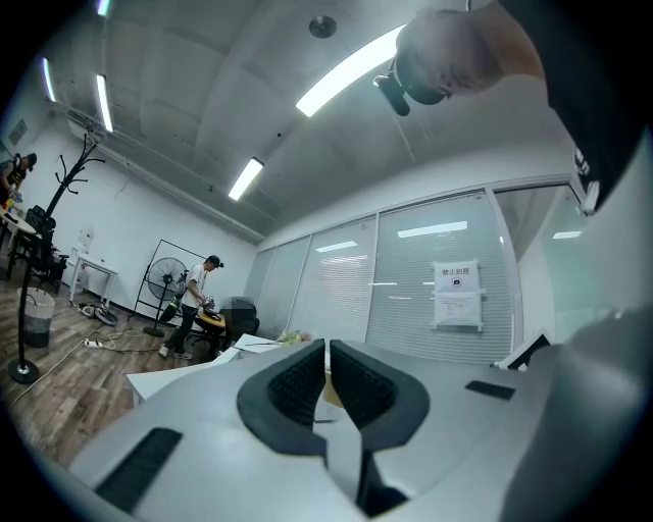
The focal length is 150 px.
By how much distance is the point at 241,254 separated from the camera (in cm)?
404.4

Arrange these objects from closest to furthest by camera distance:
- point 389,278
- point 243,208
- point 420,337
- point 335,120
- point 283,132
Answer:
point 420,337
point 389,278
point 335,120
point 283,132
point 243,208

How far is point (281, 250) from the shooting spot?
320.0 centimetres

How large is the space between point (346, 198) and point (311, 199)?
1085 mm

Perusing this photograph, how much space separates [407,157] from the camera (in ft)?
5.93

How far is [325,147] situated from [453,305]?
2888mm

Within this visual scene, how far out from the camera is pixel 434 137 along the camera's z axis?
1.56 metres

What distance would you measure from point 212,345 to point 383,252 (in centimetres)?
338.1

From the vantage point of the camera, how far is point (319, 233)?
244.2 cm

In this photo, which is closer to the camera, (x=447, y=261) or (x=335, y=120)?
(x=447, y=261)

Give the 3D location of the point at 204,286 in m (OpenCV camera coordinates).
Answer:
(-3.083, 0.653, 3.264)

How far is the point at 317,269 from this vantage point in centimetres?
215.4

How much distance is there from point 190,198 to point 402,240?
4.39m

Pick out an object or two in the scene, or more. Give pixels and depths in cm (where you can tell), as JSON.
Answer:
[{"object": "fan", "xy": [168, 275]}, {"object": "person", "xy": [194, 302], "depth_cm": 202.3}]

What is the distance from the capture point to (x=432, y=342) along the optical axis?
0.96 metres

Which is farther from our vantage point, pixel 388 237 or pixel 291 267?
pixel 291 267

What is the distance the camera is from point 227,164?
117.72 inches

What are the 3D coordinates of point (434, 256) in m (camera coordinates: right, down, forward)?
(0.935, -0.042, 1.185)
